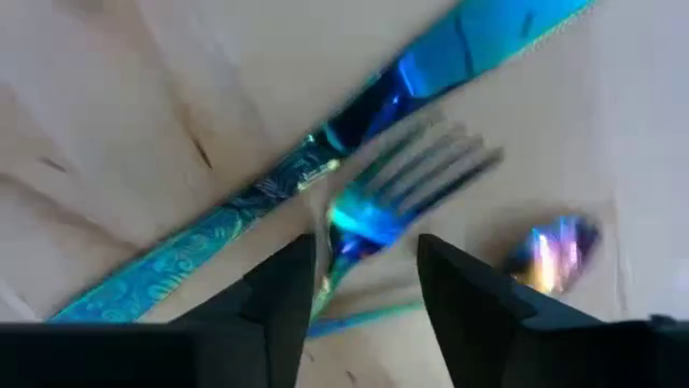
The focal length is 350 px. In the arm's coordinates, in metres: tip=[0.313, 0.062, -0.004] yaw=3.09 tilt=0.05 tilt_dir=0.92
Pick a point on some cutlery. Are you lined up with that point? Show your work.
Cutlery: pixel (378, 205)
Going straight down, the gripper lands at: (377, 254)
Error right in the image ≈ 0.000 m
Error up in the image ≈ 0.017 m
Image right, in the arm's axes = (cos(yaw), sin(yaw)) = (cos(3.09), sin(3.09)) = (-0.999, 0.052)
Image up, in the arm's axes = (-sin(yaw), cos(yaw)) = (-0.052, -0.999)
Move = error right × image right + error up × image up = 0.000 × (-0.999, 0.052) + 0.017 × (-0.052, -0.999) = (-0.001, -0.017) m
New position = tip + move = (0.313, 0.062) + (-0.001, -0.017) = (0.312, 0.045) m
Length of the move = √((-0.001)² + (-0.017)²) = 0.017 m
Lined up (within 0.02 m)? 0.017 < 0.02, so yes
